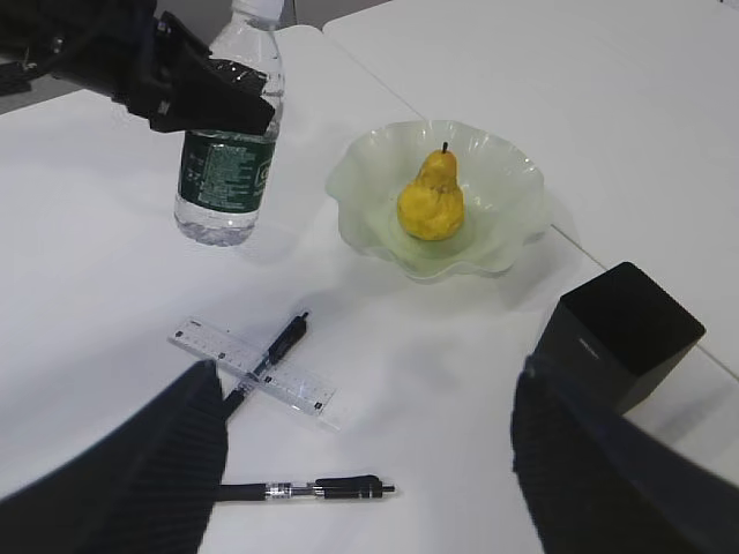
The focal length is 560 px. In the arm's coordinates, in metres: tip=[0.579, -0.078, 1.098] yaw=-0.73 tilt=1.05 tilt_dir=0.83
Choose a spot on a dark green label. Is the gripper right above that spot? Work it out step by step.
Dark green label: at (224, 172)
Spot straight below the gripper: below the picture
Gap right in the picture: about -0.083 m
Gap up in the picture: about 0.213 m
Picture right, in the arm's axes = (cos(yaw), sin(yaw)) = (cos(-0.73), sin(-0.73)) = (0.745, -0.667)
Picture up, in the arm's axes = (-sin(yaw), cos(yaw)) = (0.667, 0.745)
Move = gap right * picture right + gap up * picture up = -0.083 * (0.745, -0.667) + 0.213 * (0.667, 0.745) = (0.080, 0.214) m
New position = tip + move = (0.579, -0.078) + (0.080, 0.214) = (0.659, 0.136) m
Distance to move = sqrt(0.080^2 + 0.214^2) = 0.228 m
Lined up (within 0.02 m)? 0.228 >= 0.02, so no
